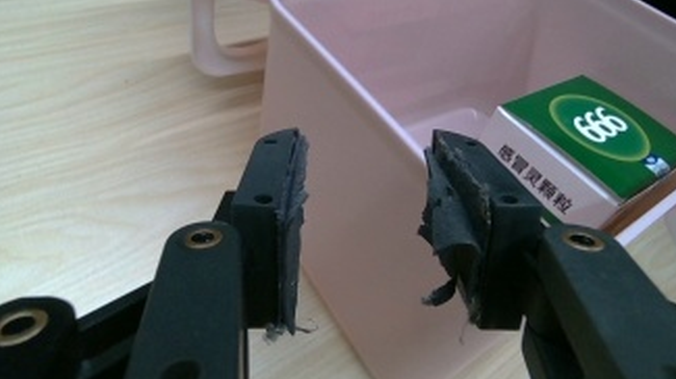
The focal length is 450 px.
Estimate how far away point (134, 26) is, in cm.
36.5
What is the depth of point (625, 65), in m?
0.27
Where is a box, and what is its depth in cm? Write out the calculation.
Location: (587, 150)
Endpoints: (541, 90), (634, 200)
Span in pixels = √((634 - 541)² + (200 - 90)²) = 144 px
Real span ≈ 7.8 cm
Distance = focal length × real span / span in pixels = 450 × 7.8 / 144 = 24.4 cm
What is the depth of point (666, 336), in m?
0.05
